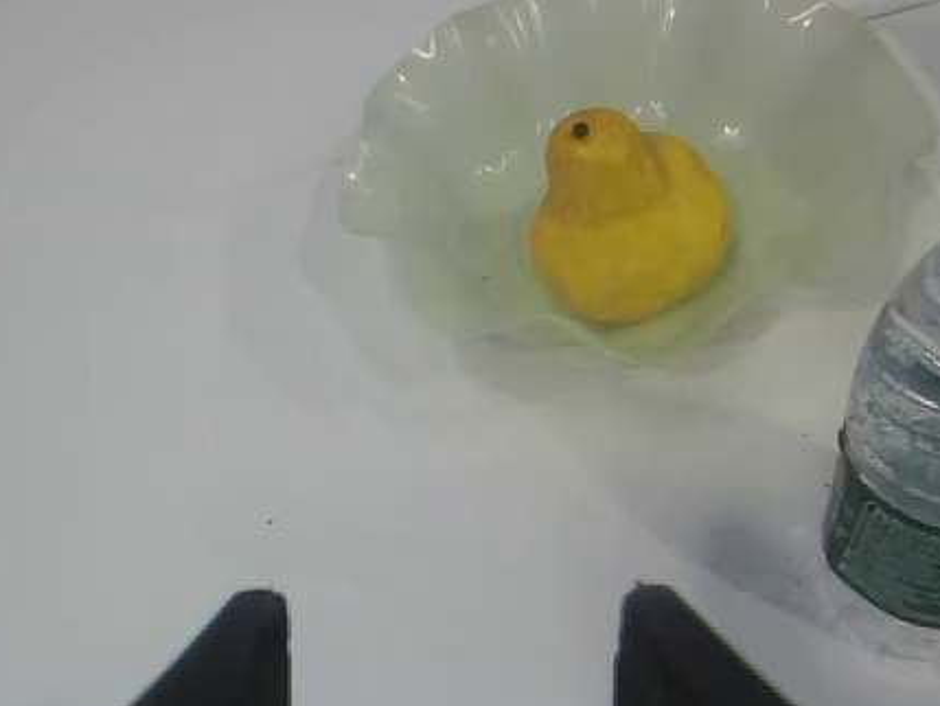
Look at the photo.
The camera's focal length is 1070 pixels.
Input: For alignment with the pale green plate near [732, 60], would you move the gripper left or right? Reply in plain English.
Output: With the gripper as reference, the pale green plate near [732, 60] sits to the right.
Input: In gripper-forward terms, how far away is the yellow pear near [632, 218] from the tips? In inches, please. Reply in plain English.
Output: The along-axis distance from the fingertips to the yellow pear near [632, 218] works out to 10.9 inches.
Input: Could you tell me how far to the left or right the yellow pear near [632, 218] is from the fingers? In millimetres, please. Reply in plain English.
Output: For the fingers to line up with the yellow pear near [632, 218], the hand should shift 67 millimetres to the right.
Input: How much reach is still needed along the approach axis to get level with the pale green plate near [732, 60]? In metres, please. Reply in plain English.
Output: Looking down the gripper's axis, the fingertips are behind the pale green plate near [732, 60] by 0.383 metres.
